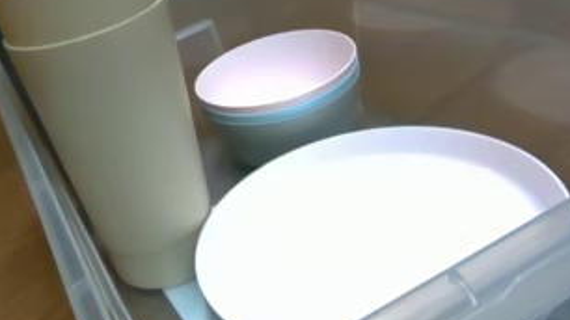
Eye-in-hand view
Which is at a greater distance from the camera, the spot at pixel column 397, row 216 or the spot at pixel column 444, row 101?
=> Looks like the spot at pixel column 444, row 101.
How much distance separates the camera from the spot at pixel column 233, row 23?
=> Estimated at 50.2 cm.
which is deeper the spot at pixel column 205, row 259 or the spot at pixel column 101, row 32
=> That would be the spot at pixel column 205, row 259.
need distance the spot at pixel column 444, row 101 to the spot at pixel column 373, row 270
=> Roughly 16.2 cm.
